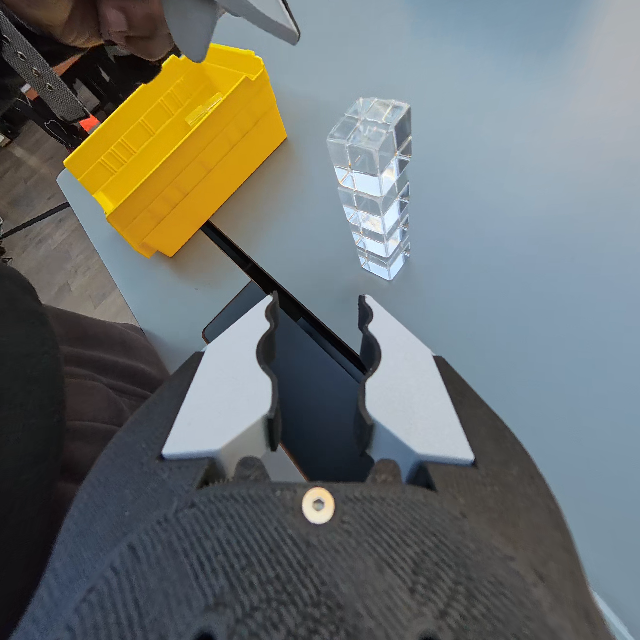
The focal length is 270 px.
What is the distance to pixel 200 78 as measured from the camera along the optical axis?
0.46 m

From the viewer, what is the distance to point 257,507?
1.94 inches

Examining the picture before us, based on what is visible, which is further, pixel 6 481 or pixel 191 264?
pixel 191 264

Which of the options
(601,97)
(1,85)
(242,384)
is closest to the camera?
(242,384)

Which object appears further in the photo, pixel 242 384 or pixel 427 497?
pixel 242 384

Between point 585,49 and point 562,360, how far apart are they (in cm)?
37.2

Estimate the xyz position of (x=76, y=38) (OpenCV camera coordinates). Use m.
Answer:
(-0.164, -0.190, 0.181)

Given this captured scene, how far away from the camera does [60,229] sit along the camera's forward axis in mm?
2266

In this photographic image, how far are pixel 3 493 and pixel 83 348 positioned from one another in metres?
0.16

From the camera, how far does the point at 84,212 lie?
55.0cm

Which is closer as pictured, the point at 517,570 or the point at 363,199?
the point at 517,570

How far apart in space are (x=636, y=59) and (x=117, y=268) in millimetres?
718

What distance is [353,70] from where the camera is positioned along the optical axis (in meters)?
0.43

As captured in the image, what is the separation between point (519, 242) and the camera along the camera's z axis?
257 mm

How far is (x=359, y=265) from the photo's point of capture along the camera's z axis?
0.30 meters

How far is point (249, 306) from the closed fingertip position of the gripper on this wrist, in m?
0.20

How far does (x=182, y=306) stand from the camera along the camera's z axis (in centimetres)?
37.1

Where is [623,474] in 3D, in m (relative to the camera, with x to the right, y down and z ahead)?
(0.205, 0.105, 0.182)

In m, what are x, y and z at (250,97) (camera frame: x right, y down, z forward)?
(-0.091, -0.289, 0.348)

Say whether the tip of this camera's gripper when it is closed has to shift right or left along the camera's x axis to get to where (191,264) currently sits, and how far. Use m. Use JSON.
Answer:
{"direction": "left", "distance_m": 0.189}

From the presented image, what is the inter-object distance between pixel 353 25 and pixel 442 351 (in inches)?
23.74

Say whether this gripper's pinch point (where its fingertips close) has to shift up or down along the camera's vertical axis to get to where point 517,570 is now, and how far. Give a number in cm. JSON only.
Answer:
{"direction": "down", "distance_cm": 5.4}

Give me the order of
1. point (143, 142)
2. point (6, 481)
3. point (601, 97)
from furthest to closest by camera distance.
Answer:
point (143, 142)
point (601, 97)
point (6, 481)

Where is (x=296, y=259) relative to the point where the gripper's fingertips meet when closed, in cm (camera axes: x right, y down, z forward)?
(-2.9, -6.2, 18.4)

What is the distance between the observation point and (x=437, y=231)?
28.9 cm

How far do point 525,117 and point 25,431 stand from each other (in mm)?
520

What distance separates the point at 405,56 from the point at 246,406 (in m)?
0.56
